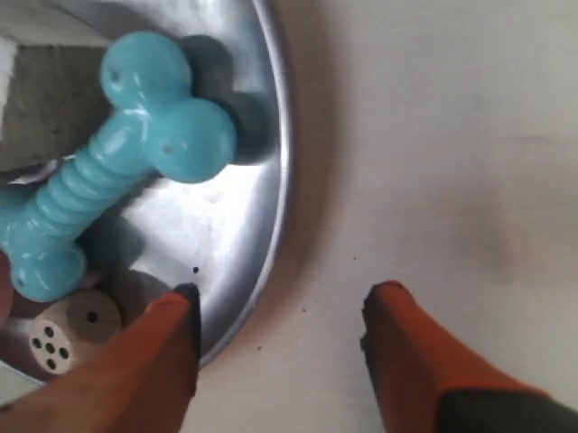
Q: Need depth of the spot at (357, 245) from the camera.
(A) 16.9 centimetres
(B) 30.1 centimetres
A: A
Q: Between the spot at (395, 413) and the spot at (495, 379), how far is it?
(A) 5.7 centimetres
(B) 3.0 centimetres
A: B
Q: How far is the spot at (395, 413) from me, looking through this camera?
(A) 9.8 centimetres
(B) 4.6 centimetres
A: A
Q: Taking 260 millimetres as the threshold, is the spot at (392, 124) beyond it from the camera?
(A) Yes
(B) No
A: B
